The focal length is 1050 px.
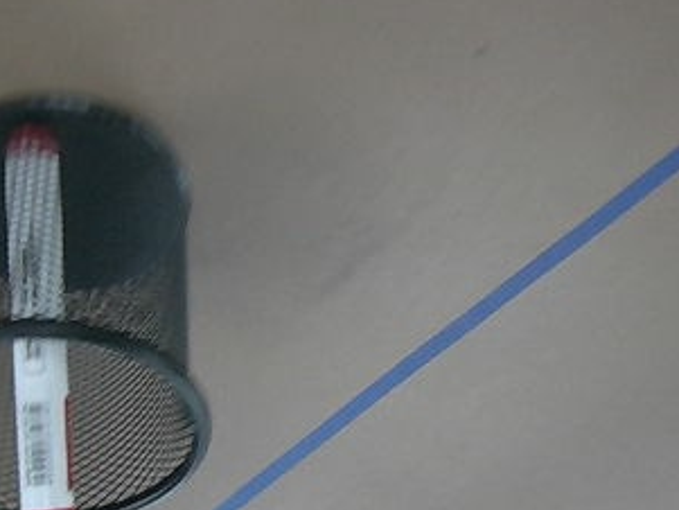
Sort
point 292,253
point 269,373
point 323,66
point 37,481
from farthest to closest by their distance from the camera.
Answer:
point 269,373
point 292,253
point 323,66
point 37,481

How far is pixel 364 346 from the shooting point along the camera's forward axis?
43.8cm

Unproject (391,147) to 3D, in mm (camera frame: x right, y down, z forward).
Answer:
(18, -37, 366)

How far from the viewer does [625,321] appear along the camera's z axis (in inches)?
17.55

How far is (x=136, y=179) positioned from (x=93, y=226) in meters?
0.028

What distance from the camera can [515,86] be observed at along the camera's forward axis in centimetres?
35.3

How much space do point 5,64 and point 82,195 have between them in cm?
4.7

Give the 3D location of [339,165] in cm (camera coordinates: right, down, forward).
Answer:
(0.0, -3.1, 37.0)

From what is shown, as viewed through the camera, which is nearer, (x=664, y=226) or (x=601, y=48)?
(x=601, y=48)

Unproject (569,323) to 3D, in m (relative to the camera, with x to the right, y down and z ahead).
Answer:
(0.098, 0.029, 0.443)

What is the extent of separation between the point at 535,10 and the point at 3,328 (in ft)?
0.610

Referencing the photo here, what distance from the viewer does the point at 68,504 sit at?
320mm

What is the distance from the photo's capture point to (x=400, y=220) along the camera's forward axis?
0.390 metres

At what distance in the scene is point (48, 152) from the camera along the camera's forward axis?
32.6 centimetres

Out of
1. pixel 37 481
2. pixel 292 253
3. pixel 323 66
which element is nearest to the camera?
pixel 37 481

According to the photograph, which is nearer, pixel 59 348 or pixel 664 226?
pixel 59 348

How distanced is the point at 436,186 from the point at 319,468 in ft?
0.584

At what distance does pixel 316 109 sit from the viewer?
35.2 centimetres

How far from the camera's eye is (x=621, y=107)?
364mm

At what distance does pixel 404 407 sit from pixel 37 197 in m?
0.216

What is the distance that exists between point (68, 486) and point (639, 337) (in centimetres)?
25.5

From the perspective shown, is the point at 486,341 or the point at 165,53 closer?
the point at 165,53

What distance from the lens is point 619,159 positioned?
0.381m
